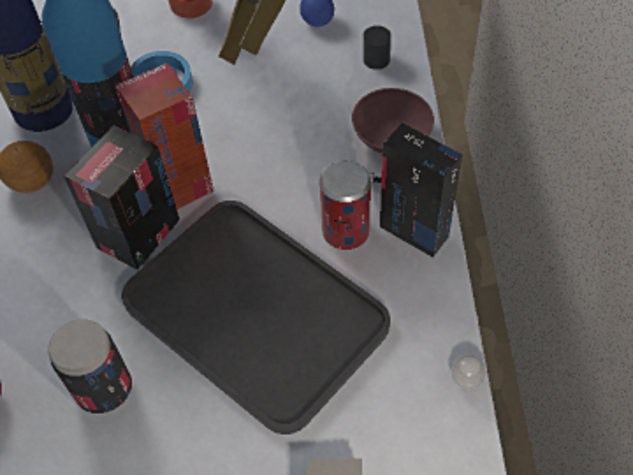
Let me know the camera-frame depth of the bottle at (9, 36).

It's 1184 mm away.

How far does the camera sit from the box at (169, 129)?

The camera is 1122 mm from the box at (169, 129).

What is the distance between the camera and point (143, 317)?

Roughly 1139 mm from the viewpoint.

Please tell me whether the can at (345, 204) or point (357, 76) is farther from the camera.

Point (357, 76), by depth.

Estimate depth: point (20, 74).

1240 mm from the camera.

